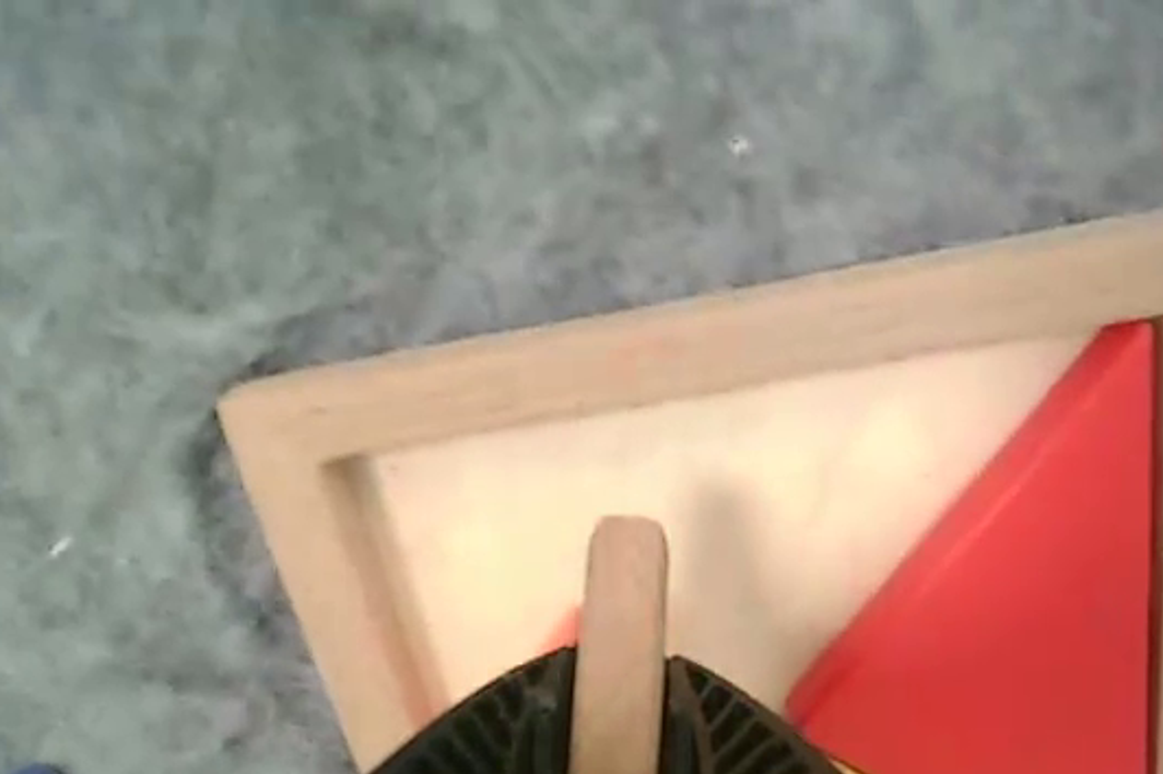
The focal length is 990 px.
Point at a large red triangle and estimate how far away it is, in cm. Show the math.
Pixel: (1013, 635)
Edges: (856, 618), (1153, 621)
Apparent span = √((1153 - 856)² + (621 - 618)²) = 297 px
Physical span ≈ 4.0 cm
Distance from the camera = focal length · physical span / apparent span = 990 · 4.0 / 297 = 13.3 cm
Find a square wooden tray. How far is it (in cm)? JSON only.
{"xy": [729, 329], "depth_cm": 11.9}
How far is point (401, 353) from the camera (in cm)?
12.4
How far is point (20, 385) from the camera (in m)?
0.124
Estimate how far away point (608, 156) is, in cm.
11.6
